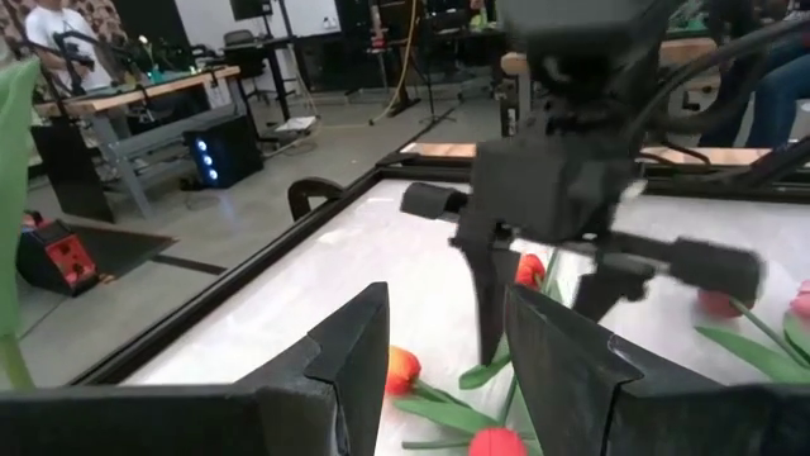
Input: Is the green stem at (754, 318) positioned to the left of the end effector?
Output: No
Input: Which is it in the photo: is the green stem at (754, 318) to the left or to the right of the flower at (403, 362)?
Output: Right
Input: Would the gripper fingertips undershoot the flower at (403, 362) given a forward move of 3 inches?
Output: Yes
